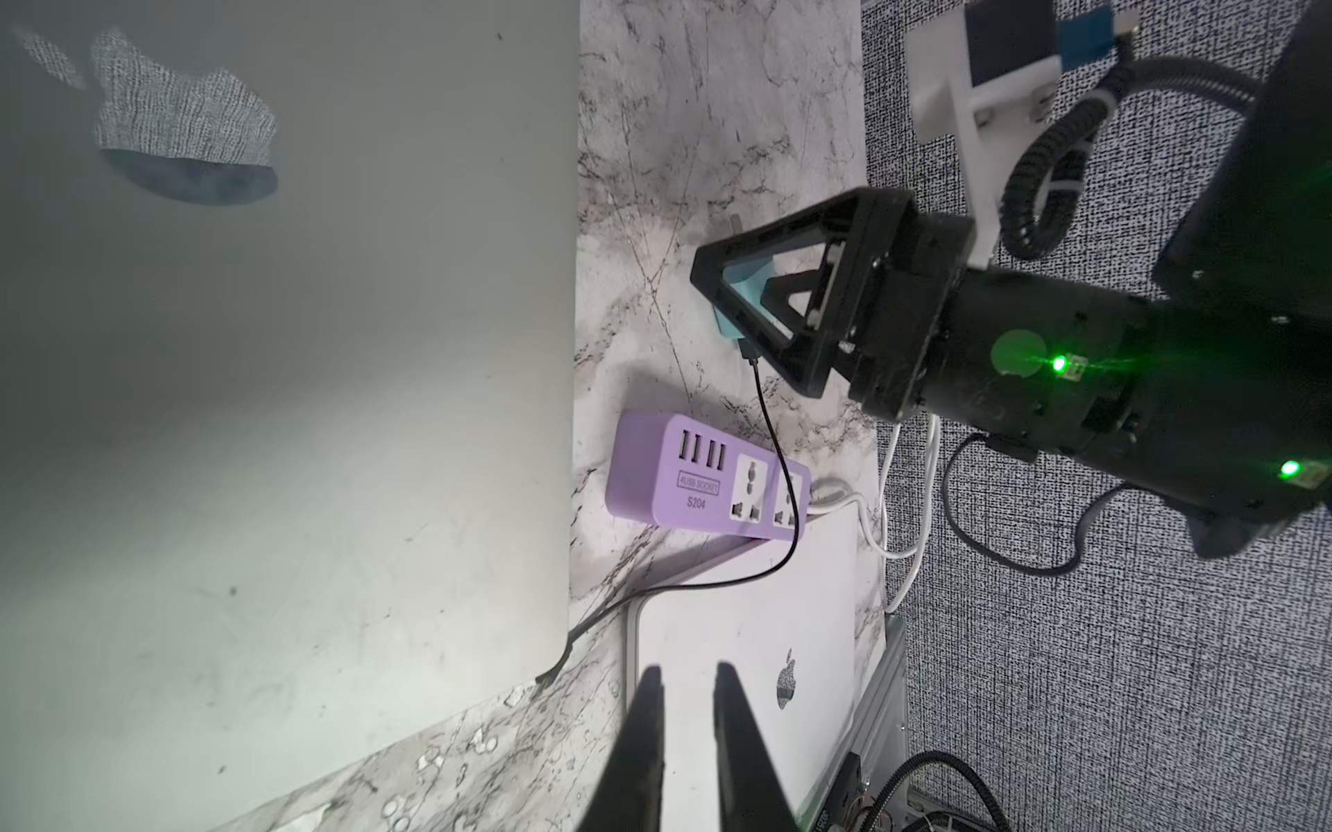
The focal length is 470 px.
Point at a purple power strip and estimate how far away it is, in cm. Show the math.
Location: (692, 468)
Edges: (700, 531), (718, 430)
Size in pixels = sqrt((718 - 700)^2 + (531 - 430)^2) = 103 px
Real size: about 4.7 cm
Distance from the camera = focal length * real size / size in pixels = 470 * 4.7 / 103 = 21.4 cm
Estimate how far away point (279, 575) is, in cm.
11.3
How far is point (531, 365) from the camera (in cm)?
16.7
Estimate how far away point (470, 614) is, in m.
0.153
